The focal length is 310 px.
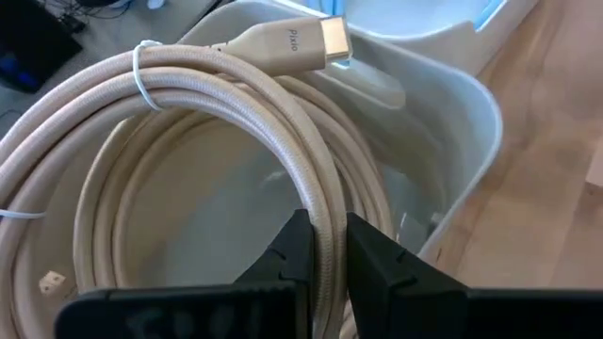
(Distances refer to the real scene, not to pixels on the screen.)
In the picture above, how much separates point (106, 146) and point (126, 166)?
0.037ft

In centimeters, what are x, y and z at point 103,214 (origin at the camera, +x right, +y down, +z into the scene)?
(-8.8, 1.8, 13.3)

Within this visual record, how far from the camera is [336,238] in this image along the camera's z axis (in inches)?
3.58

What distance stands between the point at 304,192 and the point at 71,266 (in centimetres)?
11.9

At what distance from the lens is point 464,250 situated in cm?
17.4

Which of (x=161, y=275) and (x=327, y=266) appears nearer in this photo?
(x=327, y=266)

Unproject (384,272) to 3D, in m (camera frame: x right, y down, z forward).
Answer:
(0.017, 0.021, 0.065)

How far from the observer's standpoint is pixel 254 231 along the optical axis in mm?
182

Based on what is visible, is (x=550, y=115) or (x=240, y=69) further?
(x=550, y=115)

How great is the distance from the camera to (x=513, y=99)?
0.21m

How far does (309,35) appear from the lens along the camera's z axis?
113mm

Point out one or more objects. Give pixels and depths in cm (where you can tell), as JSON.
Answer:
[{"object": "beige coil", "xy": [324, 231], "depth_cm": 8.9}, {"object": "beige coiled USB cable", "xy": [188, 85]}]

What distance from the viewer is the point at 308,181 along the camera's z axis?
0.295 ft

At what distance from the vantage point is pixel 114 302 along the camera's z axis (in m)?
0.04

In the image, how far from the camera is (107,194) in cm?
13.3

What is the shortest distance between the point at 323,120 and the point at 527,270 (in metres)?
0.14

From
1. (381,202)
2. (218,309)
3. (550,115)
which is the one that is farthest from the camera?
(550,115)

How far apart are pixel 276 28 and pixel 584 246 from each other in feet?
0.62
